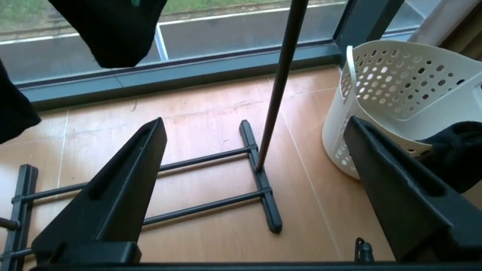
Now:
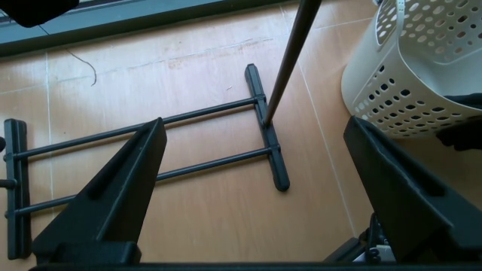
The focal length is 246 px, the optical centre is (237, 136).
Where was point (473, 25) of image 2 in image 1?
[416, 90]
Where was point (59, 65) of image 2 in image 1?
[78, 120]
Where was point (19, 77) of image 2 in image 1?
[41, 130]
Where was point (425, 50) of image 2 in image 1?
[387, 110]
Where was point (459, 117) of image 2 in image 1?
[414, 153]
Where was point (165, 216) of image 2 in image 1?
[162, 258]
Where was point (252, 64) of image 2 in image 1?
[245, 120]
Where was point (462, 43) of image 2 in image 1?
[413, 103]
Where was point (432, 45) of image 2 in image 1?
[391, 105]
